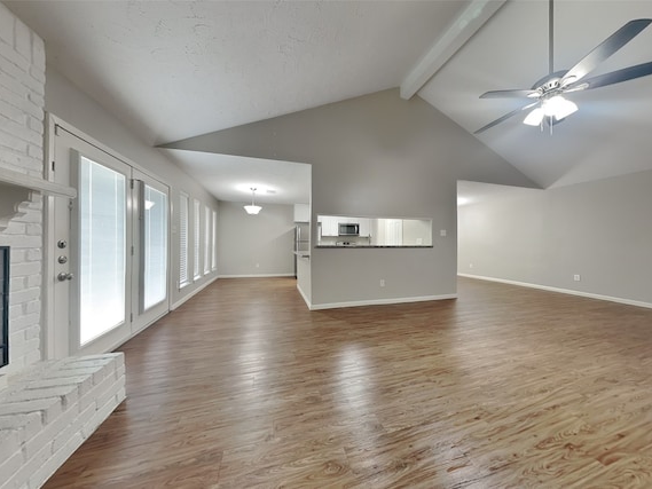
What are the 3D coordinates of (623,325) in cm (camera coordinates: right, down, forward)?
(401, 110, 327)

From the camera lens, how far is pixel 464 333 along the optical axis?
117 inches

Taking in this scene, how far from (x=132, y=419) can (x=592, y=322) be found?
533 cm

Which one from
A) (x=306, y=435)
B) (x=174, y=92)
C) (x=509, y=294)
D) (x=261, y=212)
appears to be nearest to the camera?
(x=306, y=435)

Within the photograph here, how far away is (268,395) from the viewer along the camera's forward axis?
1.74 meters

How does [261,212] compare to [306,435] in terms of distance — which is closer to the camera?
[306,435]

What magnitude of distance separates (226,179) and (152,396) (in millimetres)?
4030

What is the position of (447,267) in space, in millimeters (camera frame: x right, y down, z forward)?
(2380, 453, 4726)

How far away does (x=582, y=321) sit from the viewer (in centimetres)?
345

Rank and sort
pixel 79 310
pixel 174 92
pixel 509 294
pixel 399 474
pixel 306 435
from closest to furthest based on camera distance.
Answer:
1. pixel 399 474
2. pixel 306 435
3. pixel 79 310
4. pixel 174 92
5. pixel 509 294

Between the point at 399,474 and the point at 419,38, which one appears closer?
the point at 399,474

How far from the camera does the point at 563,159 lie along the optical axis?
4.76 metres

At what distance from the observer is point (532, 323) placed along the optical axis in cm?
336

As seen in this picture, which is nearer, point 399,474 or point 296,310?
point 399,474

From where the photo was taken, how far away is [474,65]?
3616 mm

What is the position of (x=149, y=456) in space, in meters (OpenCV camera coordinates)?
(-0.93, 1.11, 1.23)

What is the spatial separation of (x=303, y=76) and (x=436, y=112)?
9.97ft

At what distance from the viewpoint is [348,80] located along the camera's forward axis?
3.39 m

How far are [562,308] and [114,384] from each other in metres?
6.03

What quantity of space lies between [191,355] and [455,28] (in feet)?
15.8

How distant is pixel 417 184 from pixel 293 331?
3.44 metres

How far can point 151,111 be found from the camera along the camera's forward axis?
2.54m

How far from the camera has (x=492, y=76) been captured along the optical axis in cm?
365
